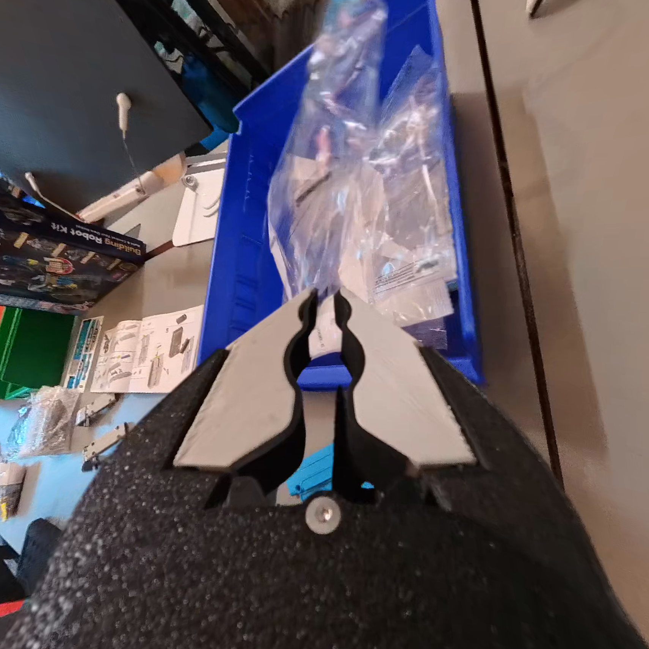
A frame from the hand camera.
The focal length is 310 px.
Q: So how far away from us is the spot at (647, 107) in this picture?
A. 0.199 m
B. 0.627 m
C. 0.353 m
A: A. 0.199 m
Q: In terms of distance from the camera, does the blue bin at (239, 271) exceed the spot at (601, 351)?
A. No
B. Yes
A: B. Yes
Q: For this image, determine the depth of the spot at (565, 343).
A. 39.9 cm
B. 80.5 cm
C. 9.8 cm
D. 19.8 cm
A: D. 19.8 cm
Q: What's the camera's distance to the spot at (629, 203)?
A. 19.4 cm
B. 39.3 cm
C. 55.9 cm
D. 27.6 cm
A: A. 19.4 cm
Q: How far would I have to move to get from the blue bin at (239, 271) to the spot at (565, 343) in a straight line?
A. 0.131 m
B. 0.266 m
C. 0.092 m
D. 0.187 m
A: B. 0.266 m
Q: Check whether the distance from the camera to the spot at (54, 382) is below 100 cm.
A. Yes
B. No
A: A. Yes
